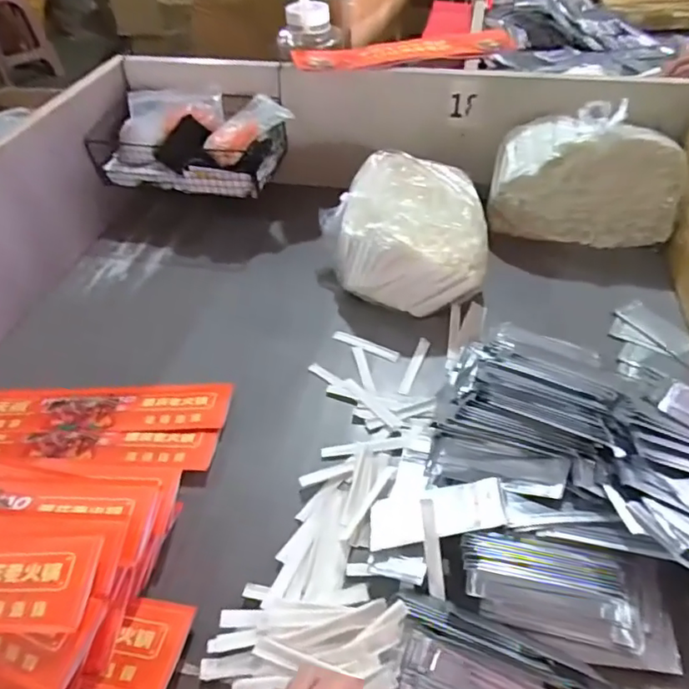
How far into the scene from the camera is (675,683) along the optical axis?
1.401ft

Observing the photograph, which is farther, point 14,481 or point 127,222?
point 127,222

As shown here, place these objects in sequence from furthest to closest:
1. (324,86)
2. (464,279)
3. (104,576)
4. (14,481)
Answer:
1. (324,86)
2. (464,279)
3. (14,481)
4. (104,576)

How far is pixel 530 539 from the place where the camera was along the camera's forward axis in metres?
0.455

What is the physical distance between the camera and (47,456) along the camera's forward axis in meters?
0.582

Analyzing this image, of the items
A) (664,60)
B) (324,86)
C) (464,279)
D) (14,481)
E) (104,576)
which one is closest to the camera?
(104,576)

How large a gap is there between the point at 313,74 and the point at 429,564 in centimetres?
70.7

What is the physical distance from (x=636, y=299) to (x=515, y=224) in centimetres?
20.8

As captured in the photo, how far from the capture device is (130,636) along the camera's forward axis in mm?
441

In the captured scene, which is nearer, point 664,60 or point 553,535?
point 553,535

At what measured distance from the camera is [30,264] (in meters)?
0.777

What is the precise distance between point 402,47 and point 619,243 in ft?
1.432

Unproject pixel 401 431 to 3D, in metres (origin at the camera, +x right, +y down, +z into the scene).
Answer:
(0.062, 0.094, 0.596)

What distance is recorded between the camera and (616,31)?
1342mm

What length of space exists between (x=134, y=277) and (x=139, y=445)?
0.998 feet

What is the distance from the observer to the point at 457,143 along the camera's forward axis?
88.6 centimetres

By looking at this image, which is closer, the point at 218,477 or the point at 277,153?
the point at 218,477

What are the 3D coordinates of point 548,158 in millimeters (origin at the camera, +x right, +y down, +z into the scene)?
(278, -254, 751)

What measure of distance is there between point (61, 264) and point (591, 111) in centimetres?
78.9

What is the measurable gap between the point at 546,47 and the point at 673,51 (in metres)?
0.298

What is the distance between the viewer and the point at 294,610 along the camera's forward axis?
453 mm

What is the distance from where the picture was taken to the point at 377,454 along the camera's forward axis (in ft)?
1.889

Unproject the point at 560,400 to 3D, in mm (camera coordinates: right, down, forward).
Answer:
(206, 54, 527)
